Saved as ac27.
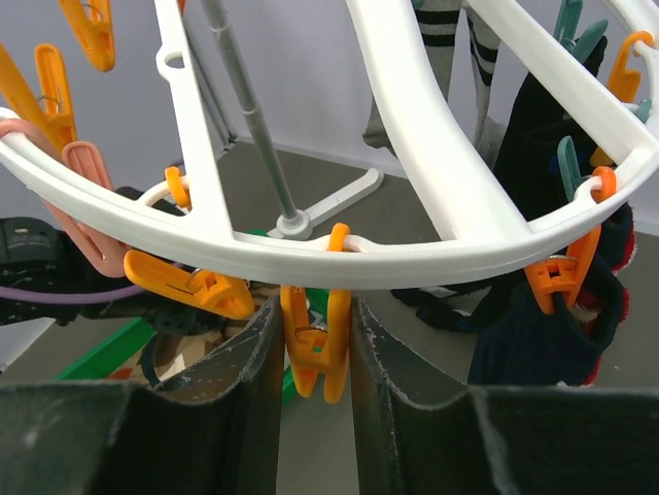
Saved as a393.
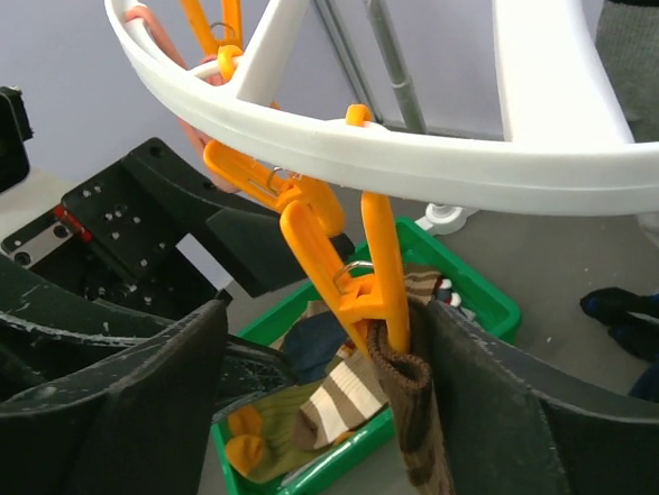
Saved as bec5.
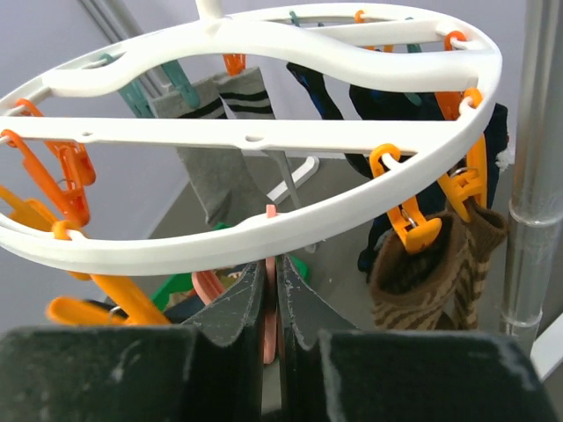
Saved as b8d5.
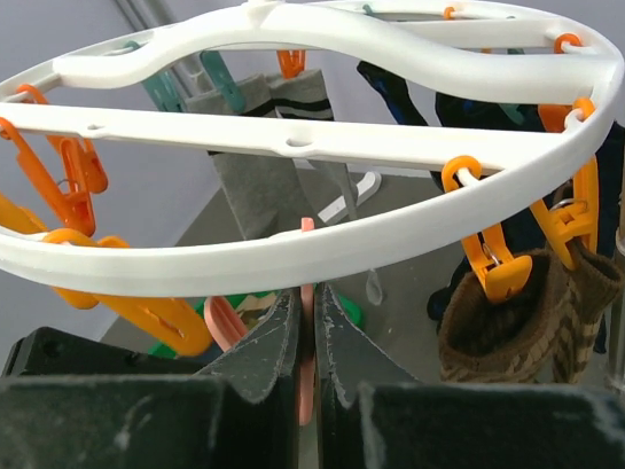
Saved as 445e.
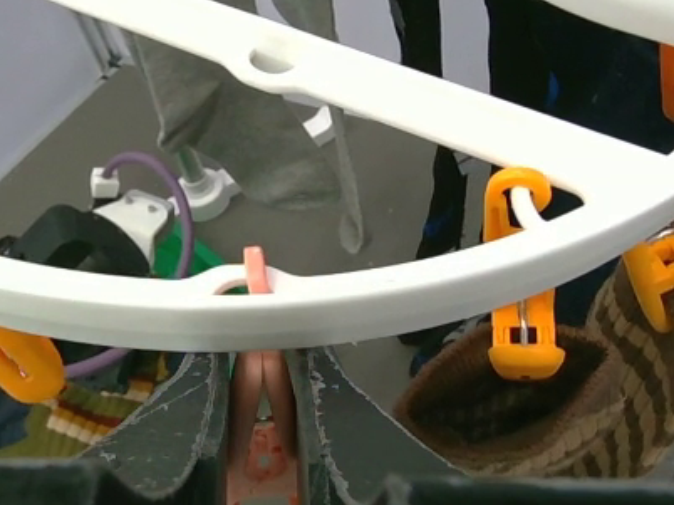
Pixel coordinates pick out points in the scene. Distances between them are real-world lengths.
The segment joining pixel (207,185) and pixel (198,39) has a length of 56.7 centimetres.
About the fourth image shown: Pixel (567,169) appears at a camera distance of 15.0 centimetres.
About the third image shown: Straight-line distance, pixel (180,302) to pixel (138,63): 51.3 centimetres.
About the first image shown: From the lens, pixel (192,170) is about 12.6 centimetres away.
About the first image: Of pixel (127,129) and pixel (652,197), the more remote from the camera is pixel (127,129).
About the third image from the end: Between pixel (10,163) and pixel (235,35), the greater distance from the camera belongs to pixel (10,163).
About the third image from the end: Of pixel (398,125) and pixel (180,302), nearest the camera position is pixel (398,125).
